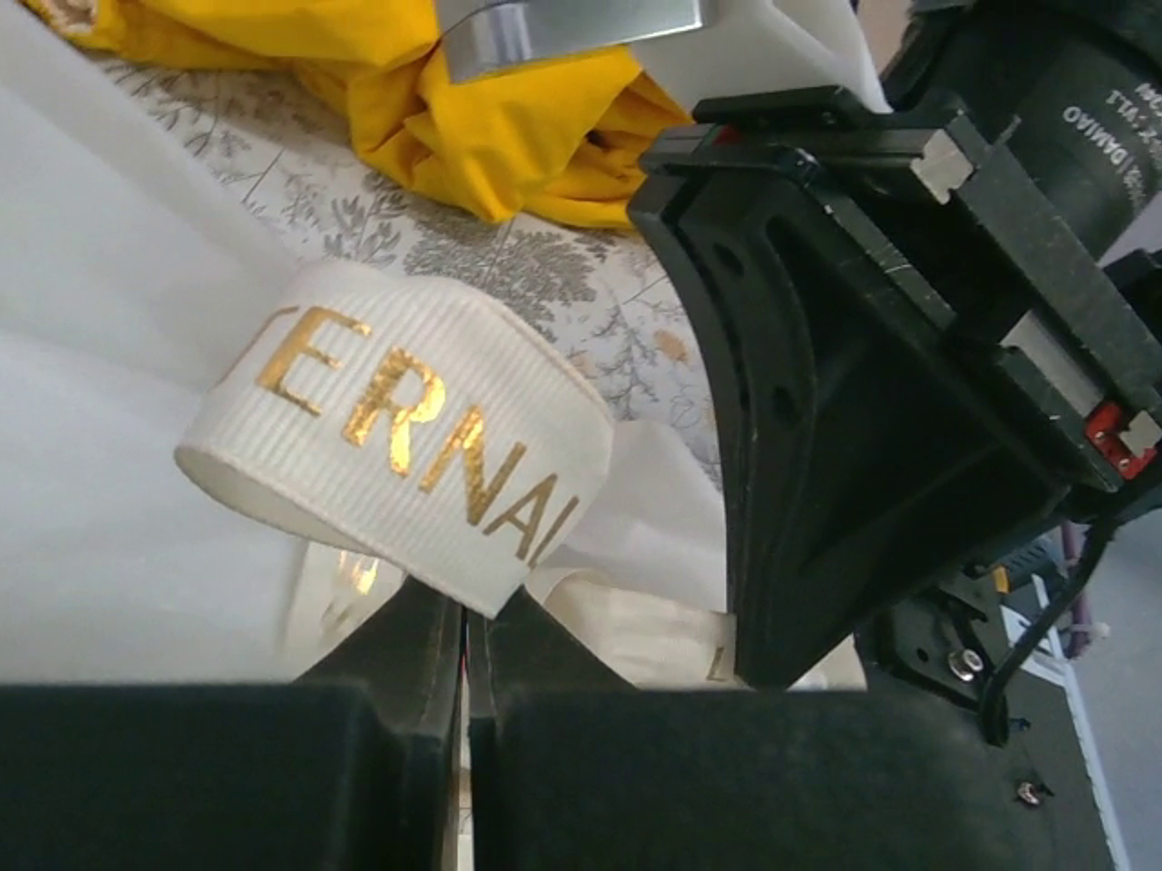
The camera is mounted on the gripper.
How wide should I open the fingers to get around the cream ribbon?
A) 1.5 cm B) 5.1 cm C) 9.2 cm D) 2.8 cm

D

